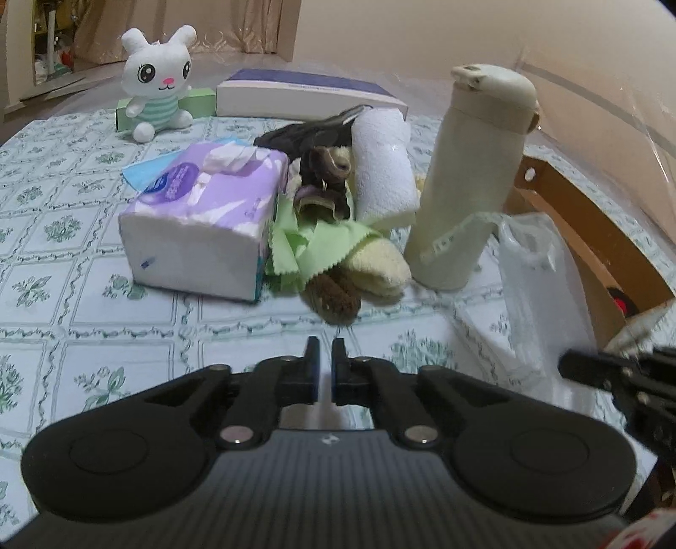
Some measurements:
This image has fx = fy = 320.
**Give me the range from the camera to the surface at (x=94, y=345). [cm]**
16.1 centimeters.

**Which is farther away in this picture, the surface at (x=457, y=424) or the surface at (x=103, y=165)?**
The surface at (x=103, y=165).

**The surface at (x=136, y=282) and the surface at (x=127, y=51): how much farther off is the second one, in cm?**
9.5 centimeters.

**Which is nearer to the camera, would you say: the surface at (x=524, y=278) or the surface at (x=278, y=137)?**
The surface at (x=524, y=278).

**Can you estimate how far the surface at (x=457, y=424) is from the surface at (x=94, y=345), in cm?**
21.1 centimeters.

